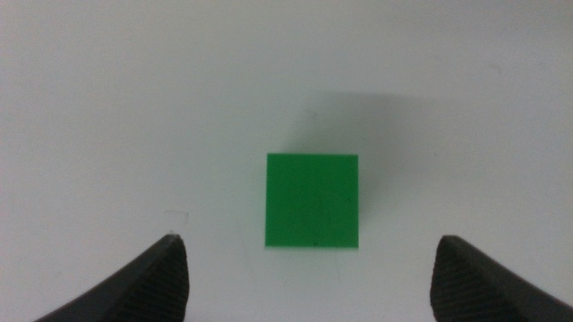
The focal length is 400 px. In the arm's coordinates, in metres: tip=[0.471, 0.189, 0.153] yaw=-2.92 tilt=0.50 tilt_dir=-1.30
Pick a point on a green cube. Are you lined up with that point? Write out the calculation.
Green cube: pixel (312, 200)
Spot straight below the gripper: (304, 245)
Error right in the picture ≈ 0.003 m
Error up in the picture ≈ 0.024 m
Picture right, in the arm's axes = (cos(yaw), sin(yaw)) = (cos(-2.92), sin(-2.92)) = (-0.976, -0.220)
Picture up, in the arm's axes = (-sin(yaw), cos(yaw)) = (0.220, -0.976)
Move = error right × picture right + error up × picture up = 0.003 × (-0.976, -0.220) + 0.024 × (0.220, -0.976) = (0.002, -0.024) m
Target = tip + move = (0.471, 0.189) + (0.002, -0.024) = (0.473, 0.165) m
Length of the move = √(0.002² + (-0.024)²) = 0.024 m
Lined up (within 0.02 m)? 0.024 ≥ 0.02, so no
